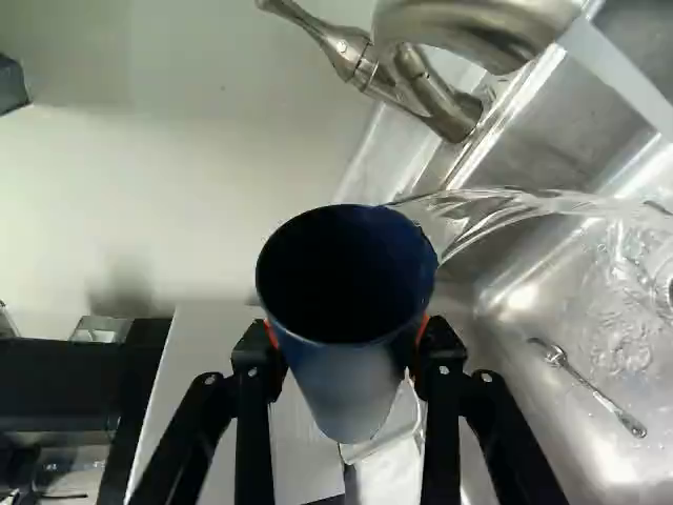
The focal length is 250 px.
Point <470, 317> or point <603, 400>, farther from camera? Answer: point <470, 317>
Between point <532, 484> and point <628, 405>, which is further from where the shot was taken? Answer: point <628, 405>
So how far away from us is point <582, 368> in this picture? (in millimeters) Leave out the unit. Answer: 346
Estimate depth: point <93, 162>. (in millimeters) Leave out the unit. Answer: 361
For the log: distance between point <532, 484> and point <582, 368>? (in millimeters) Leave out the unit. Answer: 390
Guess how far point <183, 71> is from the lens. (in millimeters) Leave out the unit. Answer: 313
